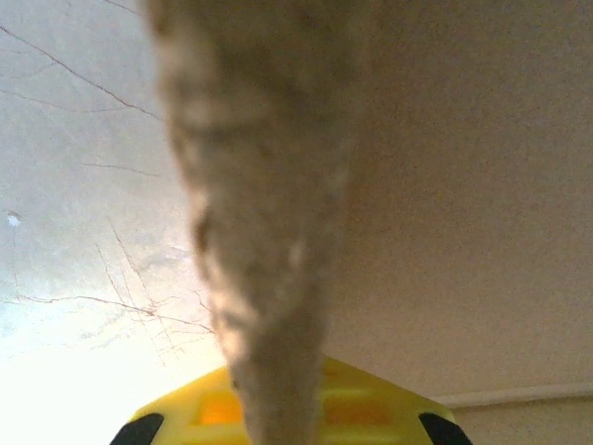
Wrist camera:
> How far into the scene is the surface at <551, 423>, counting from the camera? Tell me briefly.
The camera sees the surface at <551, 423> at a depth of 0.141 metres.
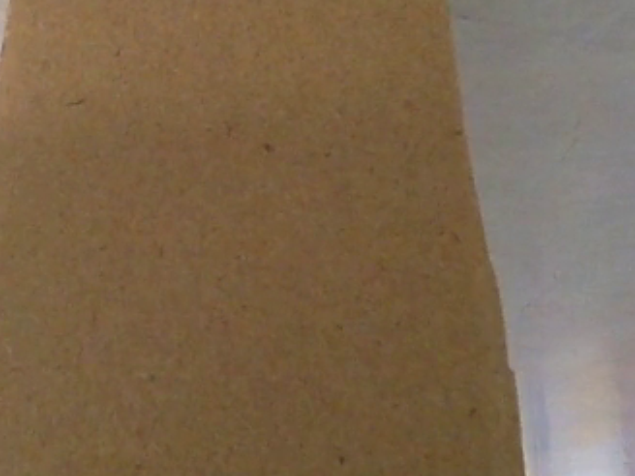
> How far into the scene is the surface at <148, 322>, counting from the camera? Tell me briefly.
The camera sees the surface at <148, 322> at a depth of 0.069 metres.
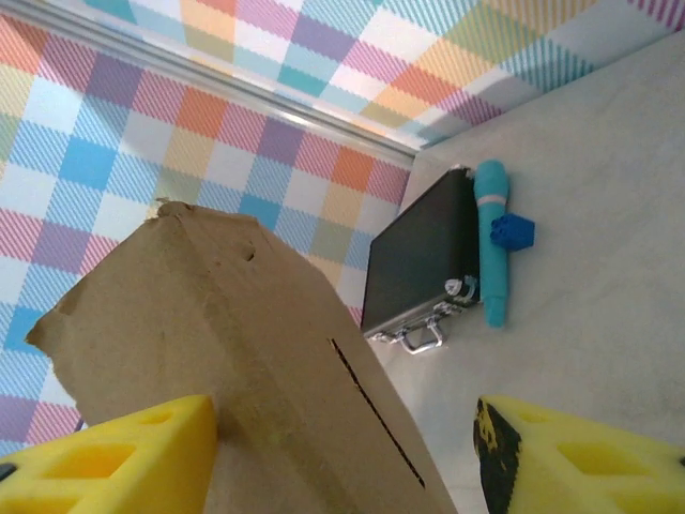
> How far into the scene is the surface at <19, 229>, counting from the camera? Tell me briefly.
The camera sees the surface at <19, 229> at a depth of 0.811 metres.
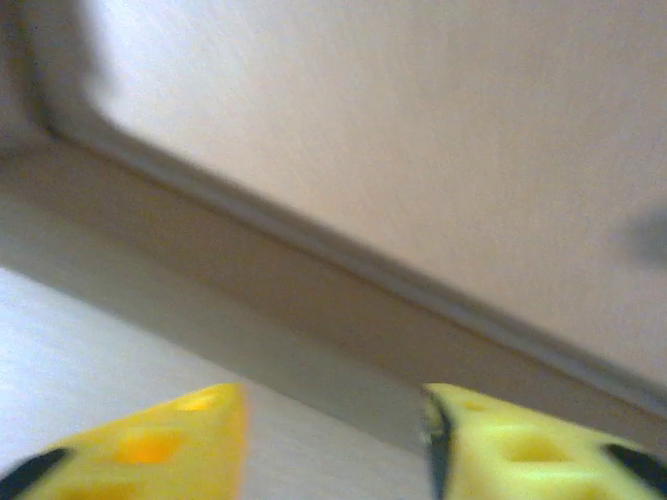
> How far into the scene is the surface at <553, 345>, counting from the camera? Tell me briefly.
The camera sees the surface at <553, 345> at a depth of 0.327 metres.
